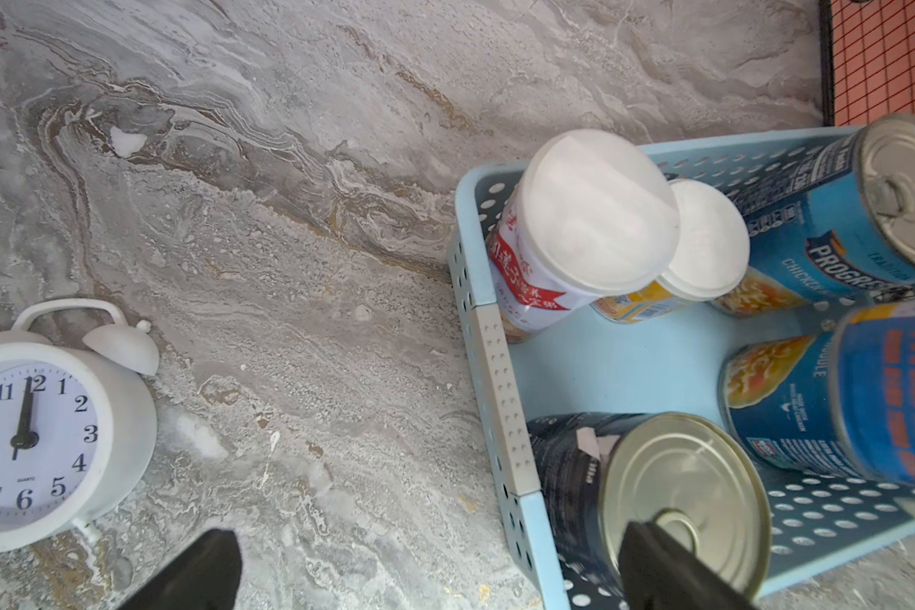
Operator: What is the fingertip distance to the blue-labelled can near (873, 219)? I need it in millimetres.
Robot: 251 mm.
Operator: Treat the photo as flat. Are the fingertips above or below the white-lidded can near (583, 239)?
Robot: Below.
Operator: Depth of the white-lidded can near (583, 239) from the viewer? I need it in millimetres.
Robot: 154 mm.
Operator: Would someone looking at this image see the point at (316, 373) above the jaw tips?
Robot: Yes.
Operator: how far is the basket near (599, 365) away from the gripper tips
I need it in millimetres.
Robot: 214 mm.
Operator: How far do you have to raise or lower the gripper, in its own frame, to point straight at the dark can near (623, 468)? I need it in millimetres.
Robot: Down by 33 mm.
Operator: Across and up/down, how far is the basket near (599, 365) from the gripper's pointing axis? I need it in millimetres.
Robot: Right by 114 mm, down by 70 mm.
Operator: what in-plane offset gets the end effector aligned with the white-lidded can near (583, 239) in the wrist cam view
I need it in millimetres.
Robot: Right by 57 mm, up by 40 mm.
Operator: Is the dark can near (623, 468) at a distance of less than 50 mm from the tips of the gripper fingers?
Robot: No.
